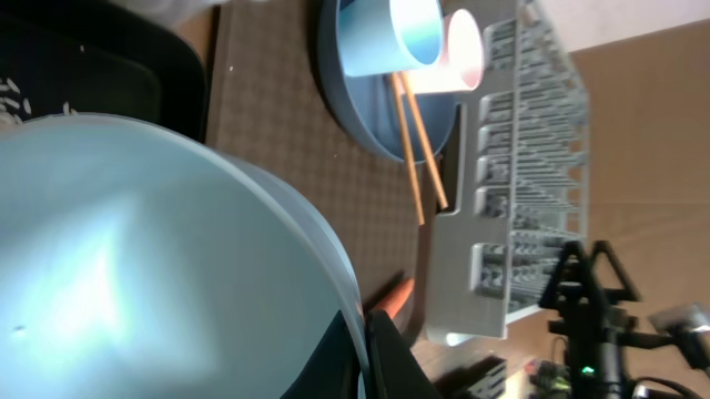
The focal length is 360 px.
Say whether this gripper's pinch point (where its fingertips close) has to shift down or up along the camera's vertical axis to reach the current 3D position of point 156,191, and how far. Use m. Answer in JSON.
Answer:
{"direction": "up", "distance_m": 0.037}

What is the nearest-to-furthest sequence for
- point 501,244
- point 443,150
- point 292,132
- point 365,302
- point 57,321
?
point 57,321 < point 292,132 < point 365,302 < point 501,244 < point 443,150

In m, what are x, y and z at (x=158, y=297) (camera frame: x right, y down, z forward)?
(-0.073, 0.036, 0.131)

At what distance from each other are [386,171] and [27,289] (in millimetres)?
325

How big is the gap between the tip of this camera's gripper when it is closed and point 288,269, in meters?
0.039

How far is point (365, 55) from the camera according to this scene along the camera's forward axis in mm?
299

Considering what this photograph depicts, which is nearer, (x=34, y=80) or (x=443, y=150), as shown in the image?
(x=34, y=80)

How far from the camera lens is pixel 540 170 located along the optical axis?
74.3 cm

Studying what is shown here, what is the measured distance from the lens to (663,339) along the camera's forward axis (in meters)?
0.349

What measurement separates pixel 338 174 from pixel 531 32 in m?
0.419

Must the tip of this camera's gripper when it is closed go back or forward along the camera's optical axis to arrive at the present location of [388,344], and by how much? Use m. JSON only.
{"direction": "back", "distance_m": 0.022}

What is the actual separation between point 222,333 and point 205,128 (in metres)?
0.148

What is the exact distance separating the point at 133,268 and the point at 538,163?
763mm

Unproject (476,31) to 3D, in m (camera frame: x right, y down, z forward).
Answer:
(0.122, -0.174, 0.370)

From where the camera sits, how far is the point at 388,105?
0.399 meters

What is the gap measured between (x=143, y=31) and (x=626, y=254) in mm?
1024

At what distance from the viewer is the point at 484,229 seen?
44.9cm

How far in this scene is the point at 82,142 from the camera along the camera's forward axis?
9.7cm

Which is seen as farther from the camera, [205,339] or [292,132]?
[292,132]

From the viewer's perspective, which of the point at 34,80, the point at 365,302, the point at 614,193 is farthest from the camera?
the point at 614,193

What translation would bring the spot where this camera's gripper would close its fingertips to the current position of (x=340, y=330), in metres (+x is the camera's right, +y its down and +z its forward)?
(-0.003, -0.005, -0.015)

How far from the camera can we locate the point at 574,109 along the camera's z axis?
78.5 centimetres

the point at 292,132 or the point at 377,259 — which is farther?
the point at 377,259

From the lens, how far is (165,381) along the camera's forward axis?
0.131 m

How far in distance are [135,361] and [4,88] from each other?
14.8 cm

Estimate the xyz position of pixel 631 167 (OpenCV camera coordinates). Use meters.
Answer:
(0.661, -0.078, 0.860)

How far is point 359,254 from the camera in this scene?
366 mm
